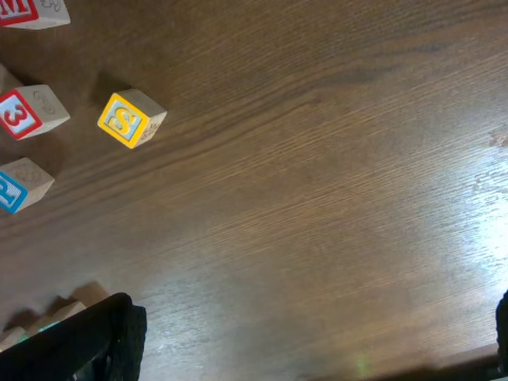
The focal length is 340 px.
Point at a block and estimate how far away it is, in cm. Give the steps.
Position in the image: (131, 118)
Endpoints: (116, 139), (146, 95)
Apparent size = √((146 - 116)² + (139 - 95)²) = 53 px
True size ≈ 4.1 cm
Distance = focal length × true size / apparent size = 340 × 4.1 / 53 = 26.3 cm
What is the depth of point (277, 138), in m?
0.281
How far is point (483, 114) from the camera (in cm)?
26.5
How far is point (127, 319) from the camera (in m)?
0.086
